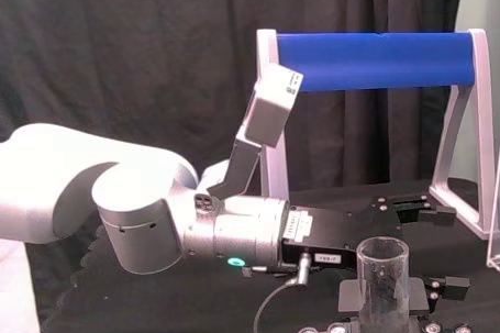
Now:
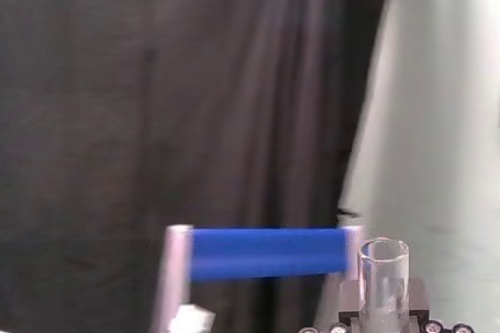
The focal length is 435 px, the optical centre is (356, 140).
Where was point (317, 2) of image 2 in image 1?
out of view
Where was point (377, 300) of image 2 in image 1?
moved
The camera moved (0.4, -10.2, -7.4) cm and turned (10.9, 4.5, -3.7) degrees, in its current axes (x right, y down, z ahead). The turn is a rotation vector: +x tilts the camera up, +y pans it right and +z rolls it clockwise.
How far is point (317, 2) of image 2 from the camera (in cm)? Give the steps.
In image 1: out of view, so can't triangulate
Depth by eye ≈ 109.8 cm
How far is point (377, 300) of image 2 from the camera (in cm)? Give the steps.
In image 1: it moved, so can't triangulate
Depth by eye ≈ 14.4 cm
